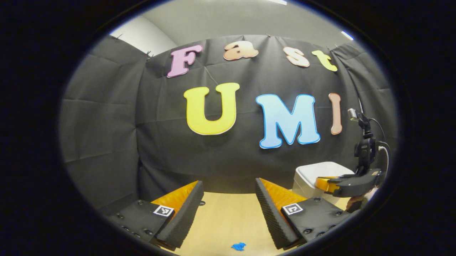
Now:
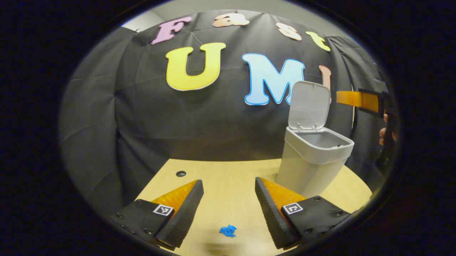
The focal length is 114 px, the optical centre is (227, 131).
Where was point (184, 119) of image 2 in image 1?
[205, 158]
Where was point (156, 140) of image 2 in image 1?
[178, 174]
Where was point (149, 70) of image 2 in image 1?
[170, 109]
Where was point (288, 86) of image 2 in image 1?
[299, 126]
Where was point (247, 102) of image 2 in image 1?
[262, 147]
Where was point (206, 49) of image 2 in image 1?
[221, 90]
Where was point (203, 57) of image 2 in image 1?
[220, 99]
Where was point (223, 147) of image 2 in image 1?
[240, 183]
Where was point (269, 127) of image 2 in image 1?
[282, 164]
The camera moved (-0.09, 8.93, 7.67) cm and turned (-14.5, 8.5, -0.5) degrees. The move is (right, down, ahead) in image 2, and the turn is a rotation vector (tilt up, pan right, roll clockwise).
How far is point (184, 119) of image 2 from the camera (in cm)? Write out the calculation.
Same point in image 1: (205, 158)
Lens distortion: too large to triangulate
Depth by eye ≈ 56.2 cm
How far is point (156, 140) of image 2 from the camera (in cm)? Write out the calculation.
Same point in image 1: (178, 174)
Lens distortion: too large to triangulate
Depth by eye ≈ 60.7 cm
